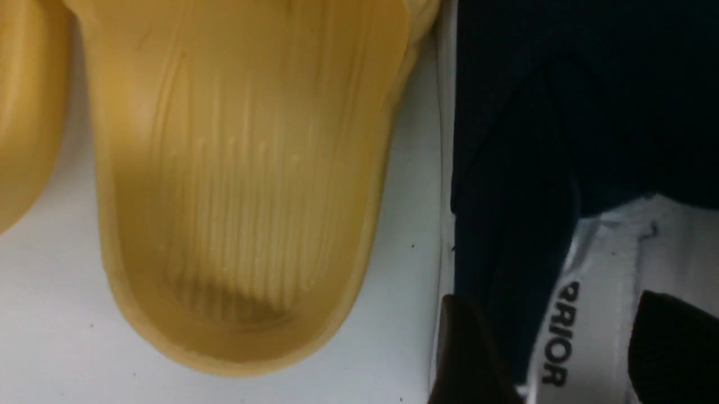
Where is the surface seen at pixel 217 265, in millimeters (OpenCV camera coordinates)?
(-44, 18, 155)

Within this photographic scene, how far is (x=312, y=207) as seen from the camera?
155 millimetres

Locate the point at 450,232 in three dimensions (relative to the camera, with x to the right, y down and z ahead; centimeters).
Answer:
(3.0, 0.8, 17.5)

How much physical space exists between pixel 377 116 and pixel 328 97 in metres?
0.016

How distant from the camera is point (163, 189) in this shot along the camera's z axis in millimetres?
150

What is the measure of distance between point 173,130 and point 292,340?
0.233ft

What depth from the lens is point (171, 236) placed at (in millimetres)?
151

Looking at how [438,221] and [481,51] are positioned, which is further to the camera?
[438,221]

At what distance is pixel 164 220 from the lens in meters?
0.150

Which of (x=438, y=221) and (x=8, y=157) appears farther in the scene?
(x=438, y=221)

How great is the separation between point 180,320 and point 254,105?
6.6 cm

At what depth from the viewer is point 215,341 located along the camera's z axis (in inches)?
5.78

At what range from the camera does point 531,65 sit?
134mm

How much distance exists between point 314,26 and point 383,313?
99 mm

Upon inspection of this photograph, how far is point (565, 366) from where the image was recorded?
16.6 cm

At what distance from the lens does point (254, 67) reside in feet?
0.488

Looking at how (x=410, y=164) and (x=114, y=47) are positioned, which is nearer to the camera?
(x=114, y=47)

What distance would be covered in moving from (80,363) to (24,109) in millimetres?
90

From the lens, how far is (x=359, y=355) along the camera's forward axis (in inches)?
7.20

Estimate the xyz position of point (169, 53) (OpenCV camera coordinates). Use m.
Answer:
(-0.055, -0.044, 0.146)

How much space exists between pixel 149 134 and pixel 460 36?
9.4cm
